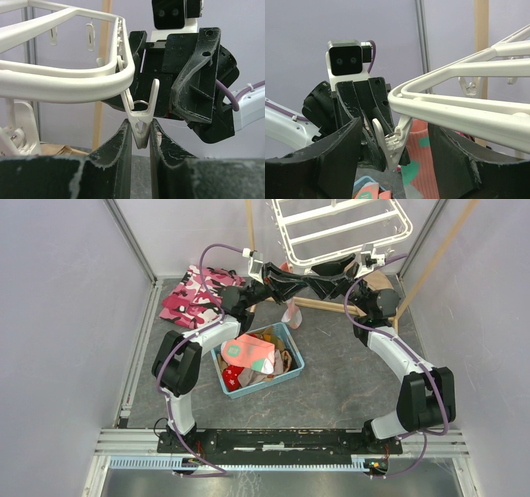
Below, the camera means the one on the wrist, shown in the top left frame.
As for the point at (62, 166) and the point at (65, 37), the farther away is the point at (65, 37).
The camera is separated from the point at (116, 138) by 10.0 cm.
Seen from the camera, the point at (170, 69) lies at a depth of 20.4 cm.
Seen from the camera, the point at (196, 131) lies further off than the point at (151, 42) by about 6.4 cm.
